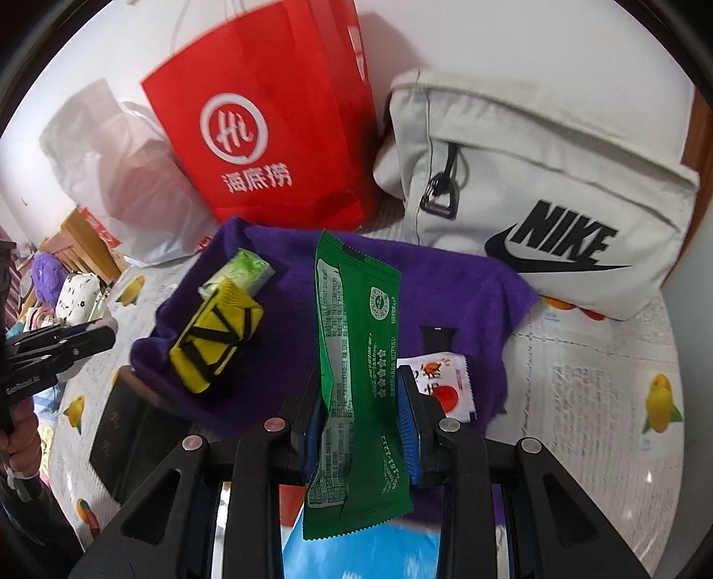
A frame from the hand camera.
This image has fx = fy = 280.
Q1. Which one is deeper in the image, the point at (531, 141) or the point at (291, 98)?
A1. The point at (291, 98)

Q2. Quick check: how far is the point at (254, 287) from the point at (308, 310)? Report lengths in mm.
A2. 67 millimetres

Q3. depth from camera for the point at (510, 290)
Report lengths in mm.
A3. 200 millimetres

